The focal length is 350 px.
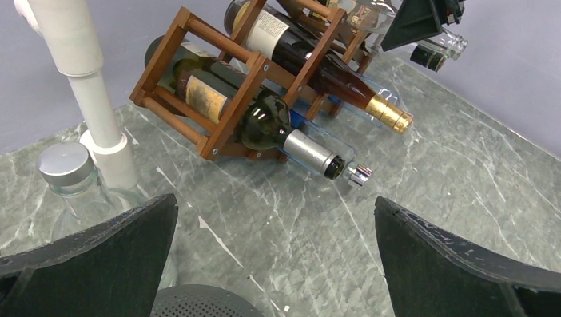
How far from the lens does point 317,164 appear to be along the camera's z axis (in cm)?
37.9

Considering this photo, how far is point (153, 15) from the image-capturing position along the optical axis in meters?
0.567

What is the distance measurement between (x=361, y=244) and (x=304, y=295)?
0.114 metres

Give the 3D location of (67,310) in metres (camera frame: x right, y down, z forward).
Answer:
(-0.048, 0.034, 0.078)

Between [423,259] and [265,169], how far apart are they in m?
0.472

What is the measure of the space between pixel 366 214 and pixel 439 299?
1.490 ft

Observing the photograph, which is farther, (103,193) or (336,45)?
(336,45)

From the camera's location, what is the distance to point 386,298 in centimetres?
44.5

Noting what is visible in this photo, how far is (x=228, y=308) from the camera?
0.356 metres

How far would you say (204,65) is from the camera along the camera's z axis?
43.6 centimetres

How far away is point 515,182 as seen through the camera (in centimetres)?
60.1

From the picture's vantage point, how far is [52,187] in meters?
0.246

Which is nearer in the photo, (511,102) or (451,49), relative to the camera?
(451,49)

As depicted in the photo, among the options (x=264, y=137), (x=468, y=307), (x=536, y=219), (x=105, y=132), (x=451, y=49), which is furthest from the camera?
(x=536, y=219)

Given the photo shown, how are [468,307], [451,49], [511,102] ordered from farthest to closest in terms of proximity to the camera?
[511,102], [451,49], [468,307]

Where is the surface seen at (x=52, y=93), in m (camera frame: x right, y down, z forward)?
(-0.349, -0.100, 0.533)

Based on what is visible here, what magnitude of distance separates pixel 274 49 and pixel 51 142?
38.3cm

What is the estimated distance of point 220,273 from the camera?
1.462ft

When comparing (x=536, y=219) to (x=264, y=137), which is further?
(x=536, y=219)

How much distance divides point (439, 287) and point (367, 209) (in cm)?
46.0

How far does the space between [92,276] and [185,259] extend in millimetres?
388

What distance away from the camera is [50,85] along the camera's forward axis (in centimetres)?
52.6

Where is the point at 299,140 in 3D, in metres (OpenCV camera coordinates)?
(0.021, -0.021, 0.390)
